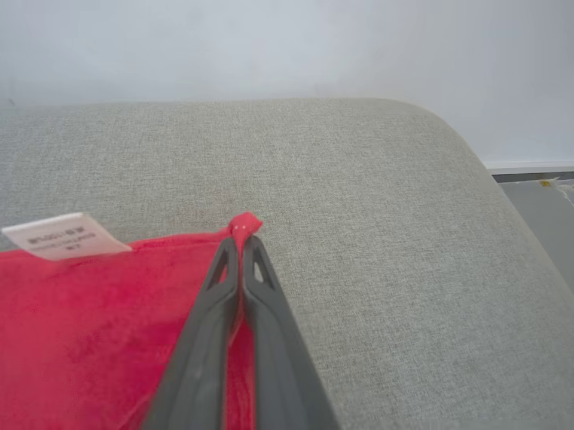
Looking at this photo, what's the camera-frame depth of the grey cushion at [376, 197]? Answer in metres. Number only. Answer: 0.228
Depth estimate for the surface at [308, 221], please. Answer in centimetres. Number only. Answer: 19.9
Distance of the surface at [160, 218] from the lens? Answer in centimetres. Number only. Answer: 17.4
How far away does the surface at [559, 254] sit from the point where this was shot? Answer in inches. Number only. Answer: 28.3
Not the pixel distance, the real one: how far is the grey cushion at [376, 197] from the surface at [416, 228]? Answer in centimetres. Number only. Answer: 3.6
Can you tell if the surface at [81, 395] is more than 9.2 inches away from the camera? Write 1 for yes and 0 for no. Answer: 0
